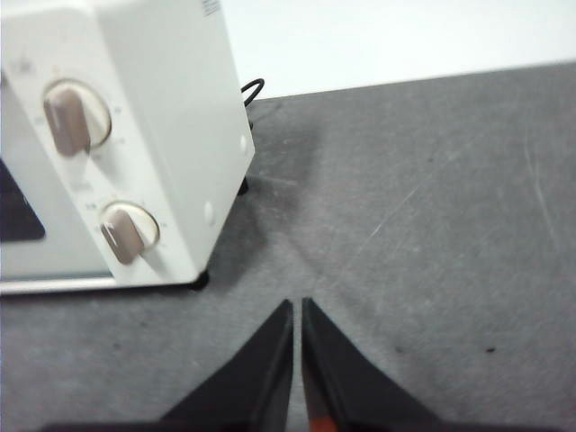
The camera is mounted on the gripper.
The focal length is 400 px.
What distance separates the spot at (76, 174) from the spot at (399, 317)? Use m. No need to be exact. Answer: 0.22 m
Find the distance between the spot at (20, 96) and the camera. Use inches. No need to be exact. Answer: 9 in
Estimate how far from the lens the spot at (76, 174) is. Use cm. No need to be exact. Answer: 24 cm
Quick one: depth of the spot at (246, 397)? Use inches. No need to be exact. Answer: 3 in
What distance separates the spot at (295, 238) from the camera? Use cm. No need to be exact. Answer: 35 cm
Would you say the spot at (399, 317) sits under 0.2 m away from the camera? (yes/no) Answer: no
